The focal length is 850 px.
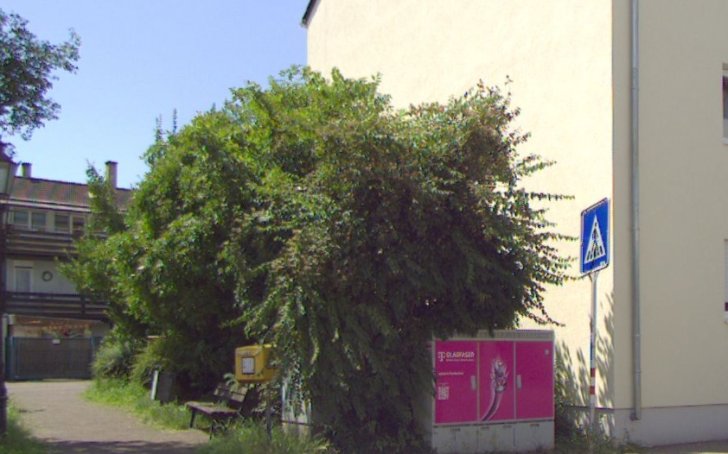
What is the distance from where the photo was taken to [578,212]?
10.7 m

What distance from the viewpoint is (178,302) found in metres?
15.9

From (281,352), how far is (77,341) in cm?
2703

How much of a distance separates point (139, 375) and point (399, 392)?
11.2 m

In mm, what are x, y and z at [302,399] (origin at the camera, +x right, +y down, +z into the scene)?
(-828, 2237, 11433)

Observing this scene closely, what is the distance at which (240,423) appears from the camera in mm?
11585

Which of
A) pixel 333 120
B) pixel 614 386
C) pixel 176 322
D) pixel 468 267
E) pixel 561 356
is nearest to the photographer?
pixel 468 267

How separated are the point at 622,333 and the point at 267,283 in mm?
5164

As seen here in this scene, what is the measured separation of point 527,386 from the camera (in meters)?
11.4

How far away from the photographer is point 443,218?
1046 centimetres

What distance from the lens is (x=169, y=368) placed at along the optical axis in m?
17.7

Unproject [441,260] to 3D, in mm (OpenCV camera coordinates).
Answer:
(986, 401, 10671)

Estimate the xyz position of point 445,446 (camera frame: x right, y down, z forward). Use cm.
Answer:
(105, 272, 1074)

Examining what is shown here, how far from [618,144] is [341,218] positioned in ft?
15.5

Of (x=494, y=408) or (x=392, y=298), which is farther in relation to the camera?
(x=494, y=408)

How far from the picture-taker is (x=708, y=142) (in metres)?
13.4

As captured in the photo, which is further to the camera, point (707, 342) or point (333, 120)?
point (707, 342)

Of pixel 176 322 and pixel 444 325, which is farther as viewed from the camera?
pixel 176 322

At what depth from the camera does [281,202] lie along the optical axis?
35.8ft

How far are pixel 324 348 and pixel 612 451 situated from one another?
13.4 feet

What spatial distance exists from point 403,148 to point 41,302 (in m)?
35.5

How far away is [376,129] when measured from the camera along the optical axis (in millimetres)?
9947

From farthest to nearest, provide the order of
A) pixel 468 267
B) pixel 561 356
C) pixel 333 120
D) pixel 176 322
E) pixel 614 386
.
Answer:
1. pixel 176 322
2. pixel 561 356
3. pixel 614 386
4. pixel 333 120
5. pixel 468 267
